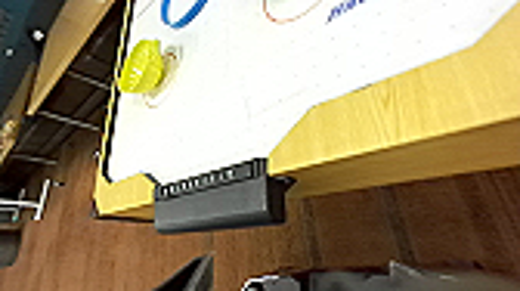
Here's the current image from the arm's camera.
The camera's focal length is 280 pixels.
Let's figure out how wide the black slotted fitting at column 215, row 193 is.
1: 6.9 centimeters 2: 14.0 centimeters
1
distance camera the black slotted fitting at column 215, row 193
1: 60.2 centimeters 2: 34.2 centimeters
2
